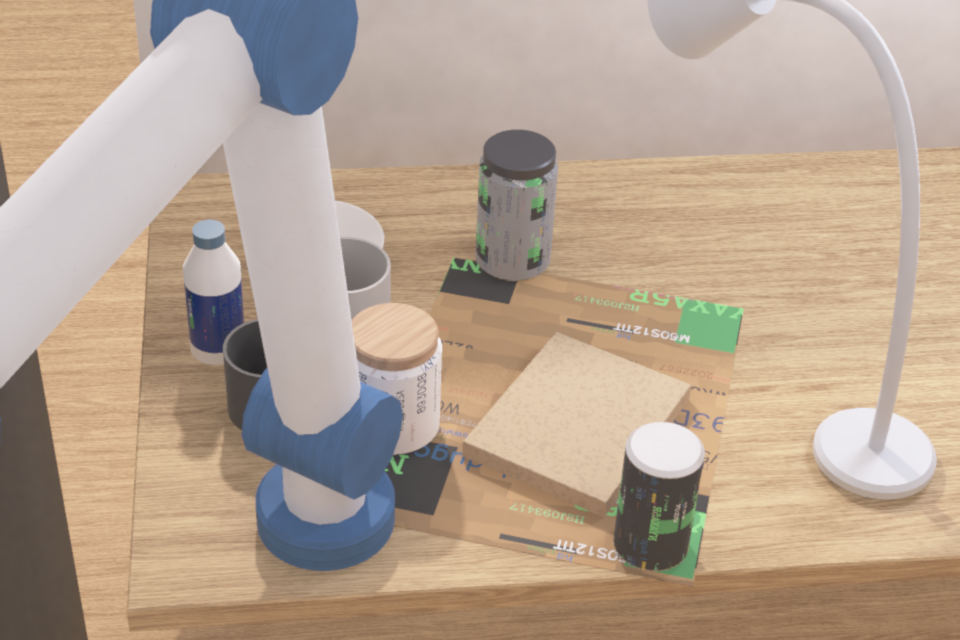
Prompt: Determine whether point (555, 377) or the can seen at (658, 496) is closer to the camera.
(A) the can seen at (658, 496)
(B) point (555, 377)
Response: (A)

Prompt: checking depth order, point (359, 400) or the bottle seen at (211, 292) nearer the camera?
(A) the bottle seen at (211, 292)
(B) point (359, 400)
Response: (B)

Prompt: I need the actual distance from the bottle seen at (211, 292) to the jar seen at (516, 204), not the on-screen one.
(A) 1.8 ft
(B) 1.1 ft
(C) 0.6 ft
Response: (B)

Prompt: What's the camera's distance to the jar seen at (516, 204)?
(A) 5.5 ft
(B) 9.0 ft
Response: (A)

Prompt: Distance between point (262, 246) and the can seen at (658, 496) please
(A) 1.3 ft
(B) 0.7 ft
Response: (A)

